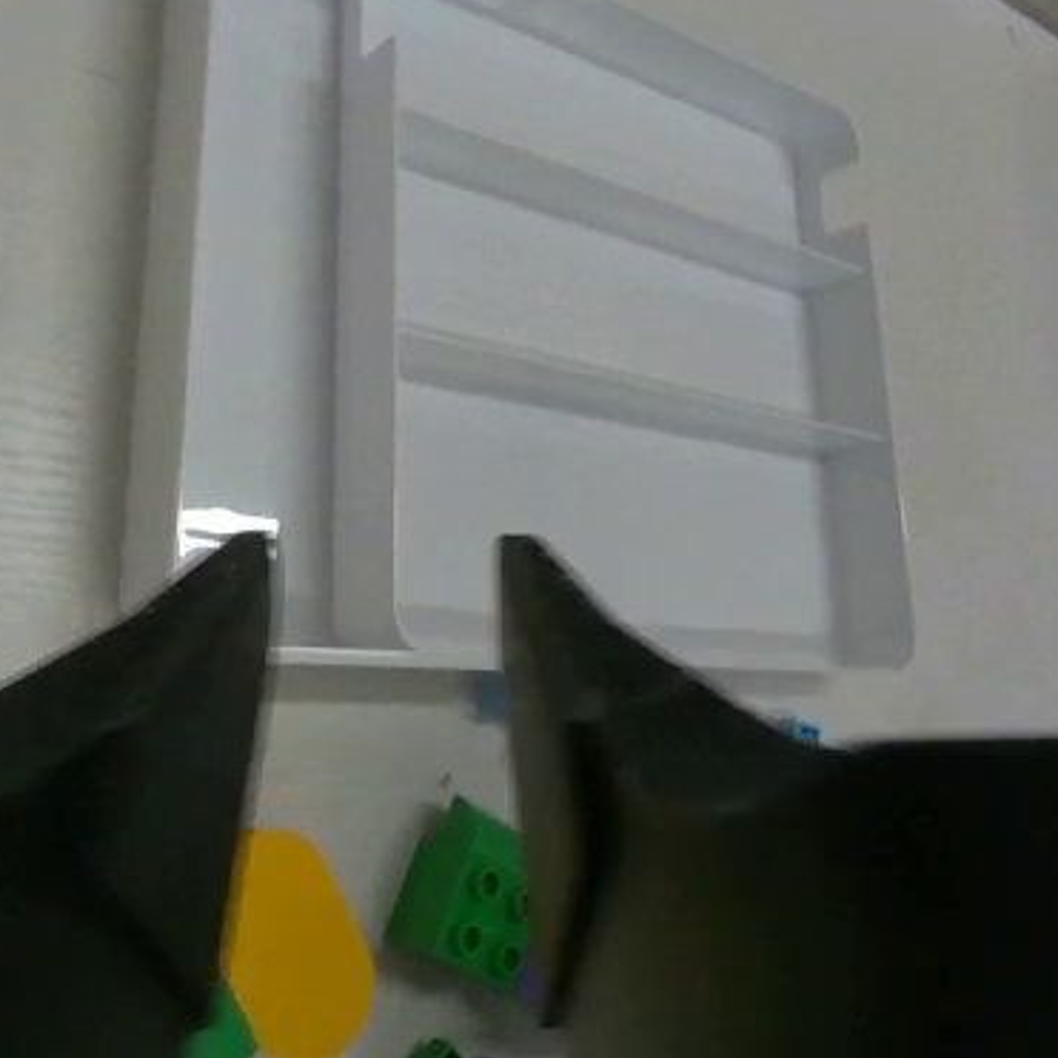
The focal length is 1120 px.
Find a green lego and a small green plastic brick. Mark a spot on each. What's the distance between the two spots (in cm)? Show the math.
Green lego: pixel (440, 1053), depth ≈ 33.1 cm
Small green plastic brick: pixel (457, 916), depth ≈ 32.6 cm
Offset across the image ≈ 4.4 cm
Depth offset = 33.1 − 32.6 = 0.5 cm
Total distance = √(offset across the image² + depth offset²) = √(4.4² + 0.5²) = 4.4 cm
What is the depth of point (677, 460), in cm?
45.8
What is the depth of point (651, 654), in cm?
10.1
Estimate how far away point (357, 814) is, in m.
0.35
